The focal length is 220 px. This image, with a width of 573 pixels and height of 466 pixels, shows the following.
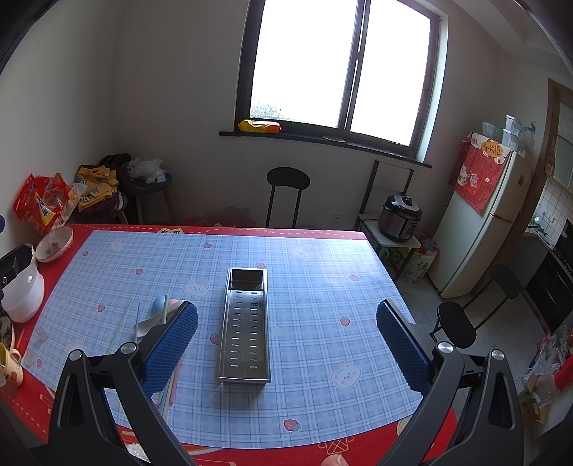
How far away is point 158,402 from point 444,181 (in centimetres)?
219.8

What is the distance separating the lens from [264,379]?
1.043 feet

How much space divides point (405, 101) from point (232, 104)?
1258 millimetres

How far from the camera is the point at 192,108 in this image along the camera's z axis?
3.402 ft

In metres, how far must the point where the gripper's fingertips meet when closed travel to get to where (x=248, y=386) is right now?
0.319

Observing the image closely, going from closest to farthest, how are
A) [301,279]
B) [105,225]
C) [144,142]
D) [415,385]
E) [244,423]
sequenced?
[415,385]
[244,423]
[301,279]
[105,225]
[144,142]

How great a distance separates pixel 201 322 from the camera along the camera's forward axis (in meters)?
0.432

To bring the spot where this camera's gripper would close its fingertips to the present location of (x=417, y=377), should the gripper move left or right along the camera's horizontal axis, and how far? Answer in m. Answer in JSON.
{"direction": "right", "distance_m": 0.051}

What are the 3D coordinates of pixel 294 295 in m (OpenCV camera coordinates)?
(0.024, 0.141, 0.531)

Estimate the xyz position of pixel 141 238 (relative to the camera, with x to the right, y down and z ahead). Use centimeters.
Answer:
(-47.1, 0.1, 61.6)

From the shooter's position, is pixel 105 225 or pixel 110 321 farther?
pixel 105 225

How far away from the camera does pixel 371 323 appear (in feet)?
1.569

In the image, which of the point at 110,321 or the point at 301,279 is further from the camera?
the point at 301,279

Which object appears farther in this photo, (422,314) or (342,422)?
(422,314)

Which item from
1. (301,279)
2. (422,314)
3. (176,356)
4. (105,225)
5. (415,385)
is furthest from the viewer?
(422,314)

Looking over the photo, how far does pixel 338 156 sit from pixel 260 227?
28.40 inches

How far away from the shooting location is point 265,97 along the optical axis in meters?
1.171

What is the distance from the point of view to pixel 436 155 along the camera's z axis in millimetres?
1370

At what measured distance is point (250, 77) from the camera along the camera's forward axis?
104.8 cm

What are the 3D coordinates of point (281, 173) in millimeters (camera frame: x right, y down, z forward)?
(-22, -362, 1195)

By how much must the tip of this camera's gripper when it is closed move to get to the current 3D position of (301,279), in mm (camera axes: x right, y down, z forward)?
(43, 72, 449)

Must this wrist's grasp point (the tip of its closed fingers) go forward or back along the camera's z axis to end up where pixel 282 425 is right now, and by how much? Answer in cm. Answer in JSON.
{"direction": "forward", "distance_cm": 14.9}

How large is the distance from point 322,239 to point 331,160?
81.0 cm

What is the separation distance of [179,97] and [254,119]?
501 millimetres

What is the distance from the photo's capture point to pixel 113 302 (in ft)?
1.342

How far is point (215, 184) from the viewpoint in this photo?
132.7cm

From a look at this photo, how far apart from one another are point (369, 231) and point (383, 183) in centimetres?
38.5
